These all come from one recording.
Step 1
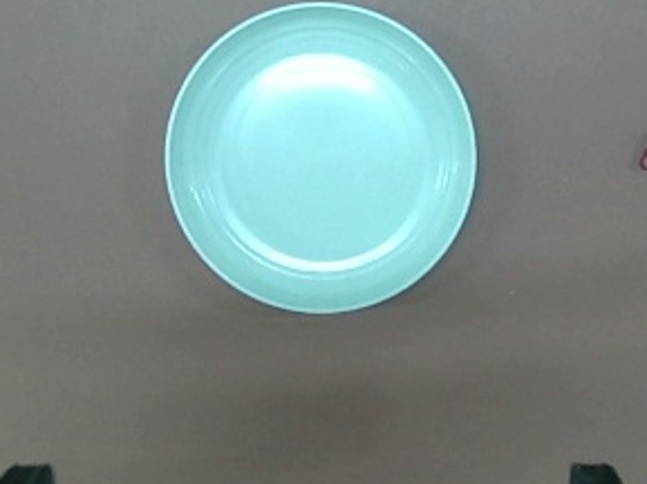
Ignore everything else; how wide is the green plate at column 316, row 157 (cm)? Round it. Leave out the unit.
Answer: 20
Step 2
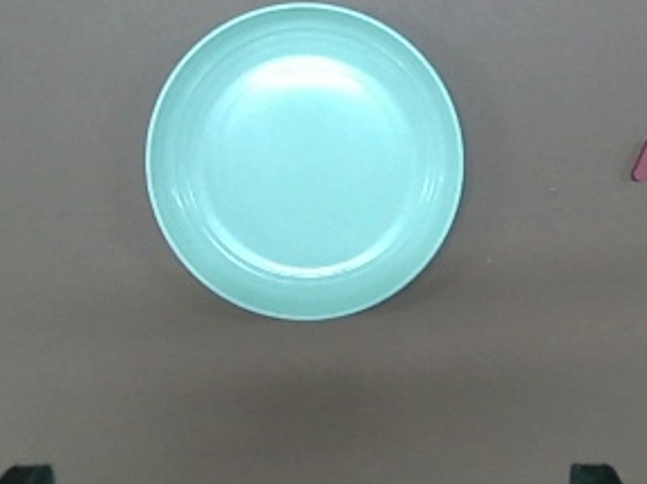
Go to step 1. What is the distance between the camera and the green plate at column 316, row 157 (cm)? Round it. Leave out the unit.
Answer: 57
